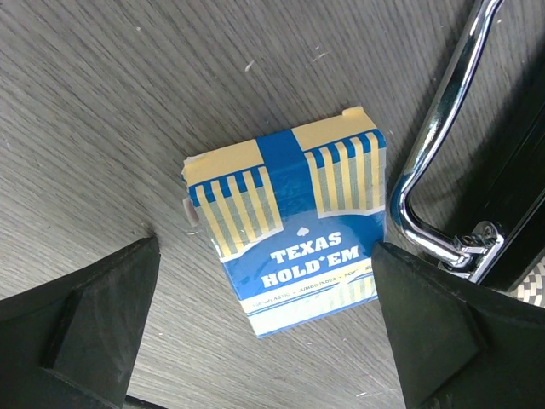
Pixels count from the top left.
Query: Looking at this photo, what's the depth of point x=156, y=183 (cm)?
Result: 13.4 cm.
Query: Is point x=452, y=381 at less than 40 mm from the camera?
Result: No.
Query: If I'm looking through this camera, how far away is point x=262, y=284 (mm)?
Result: 144 mm.
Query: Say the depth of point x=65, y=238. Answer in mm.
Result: 141 mm.
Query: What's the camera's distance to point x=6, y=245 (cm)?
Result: 13.7 cm.
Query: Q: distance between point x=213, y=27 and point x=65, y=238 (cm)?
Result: 9.6 cm.
